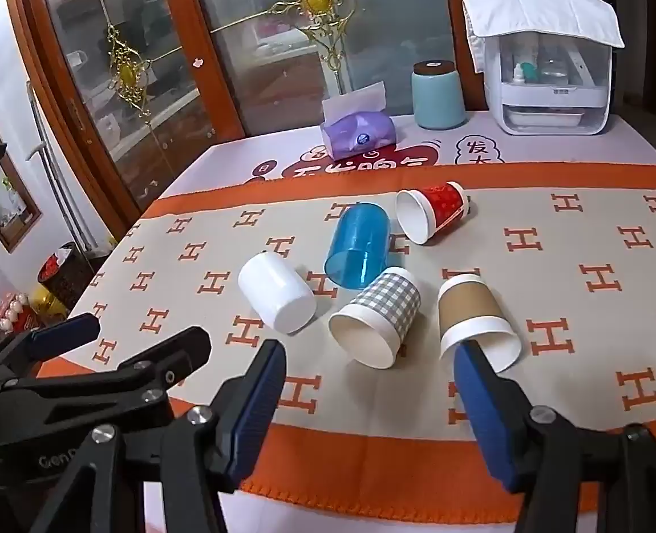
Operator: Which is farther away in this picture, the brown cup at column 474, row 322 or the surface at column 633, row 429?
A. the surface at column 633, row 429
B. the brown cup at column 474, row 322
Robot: B
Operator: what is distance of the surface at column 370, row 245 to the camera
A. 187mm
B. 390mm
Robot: B
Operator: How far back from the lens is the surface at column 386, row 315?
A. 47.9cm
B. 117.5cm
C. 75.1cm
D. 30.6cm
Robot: D
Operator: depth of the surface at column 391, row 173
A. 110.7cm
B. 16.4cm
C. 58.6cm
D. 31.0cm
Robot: C
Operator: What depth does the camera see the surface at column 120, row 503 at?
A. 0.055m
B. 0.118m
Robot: A
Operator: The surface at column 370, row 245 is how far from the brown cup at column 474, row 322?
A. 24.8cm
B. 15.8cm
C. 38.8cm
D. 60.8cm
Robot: B
